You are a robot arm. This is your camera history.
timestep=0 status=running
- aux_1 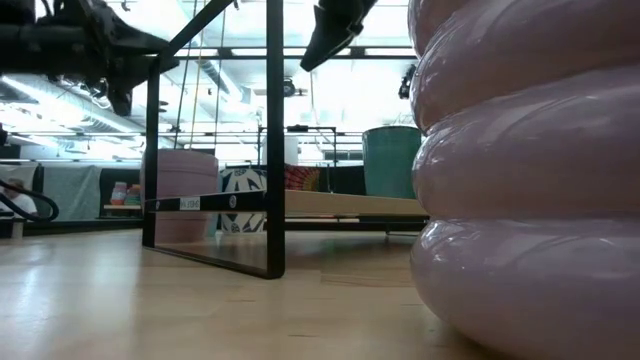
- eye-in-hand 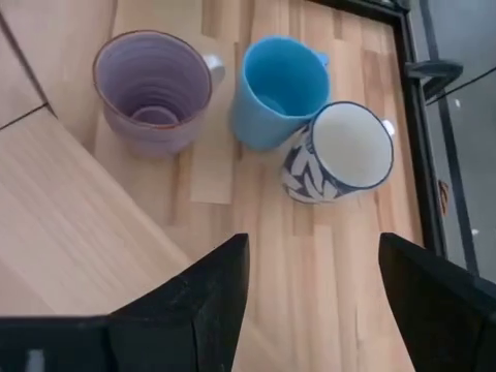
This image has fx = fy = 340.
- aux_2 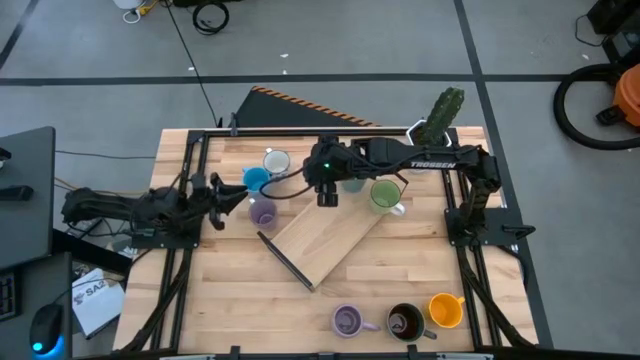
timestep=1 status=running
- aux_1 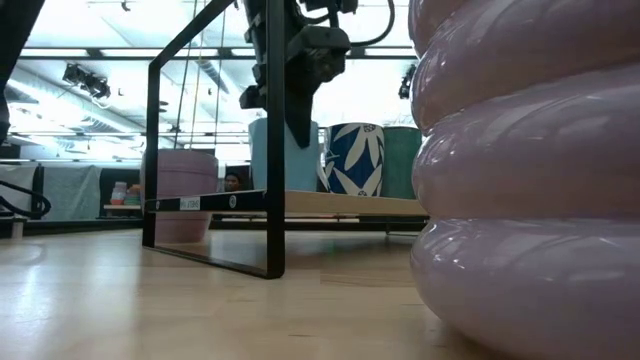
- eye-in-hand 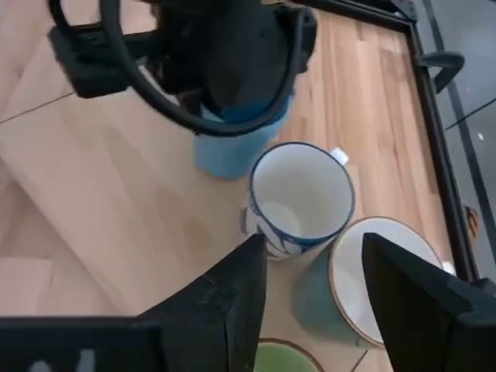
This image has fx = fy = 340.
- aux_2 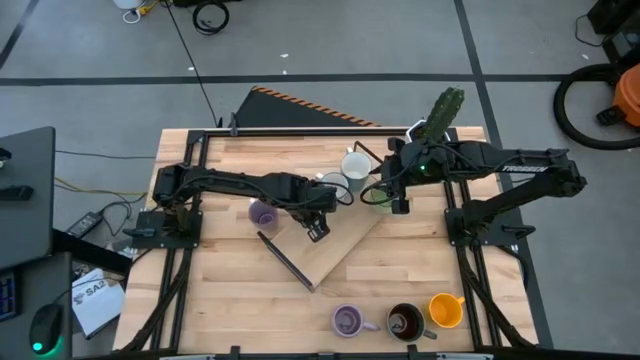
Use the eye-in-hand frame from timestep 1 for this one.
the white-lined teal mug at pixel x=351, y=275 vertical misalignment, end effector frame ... down by 8.6 centimetres
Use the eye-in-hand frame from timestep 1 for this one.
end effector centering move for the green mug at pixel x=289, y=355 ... left by 0.9 centimetres and down by 12.4 centimetres
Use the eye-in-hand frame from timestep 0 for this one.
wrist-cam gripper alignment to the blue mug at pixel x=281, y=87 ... left by 1.7 centimetres and up by 2.9 centimetres
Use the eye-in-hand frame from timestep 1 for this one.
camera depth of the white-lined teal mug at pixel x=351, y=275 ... 23.8 centimetres
